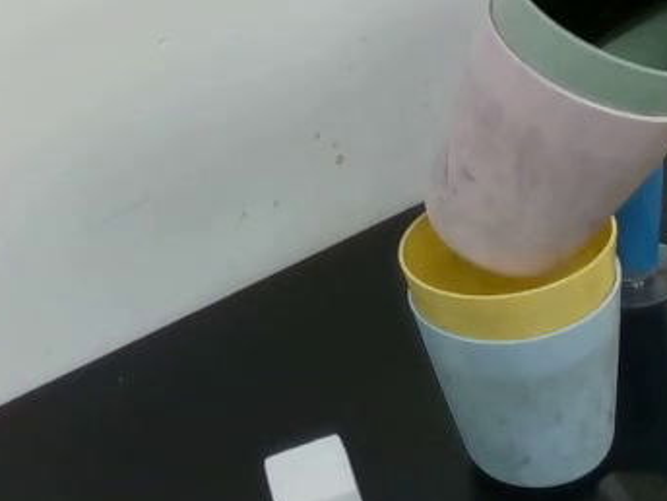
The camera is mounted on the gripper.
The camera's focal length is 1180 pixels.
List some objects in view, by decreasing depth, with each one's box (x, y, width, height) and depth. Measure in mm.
1. light blue cup: [409, 268, 211, 219]; 457 mm
2. yellow cup: [399, 212, 218, 128]; 436 mm

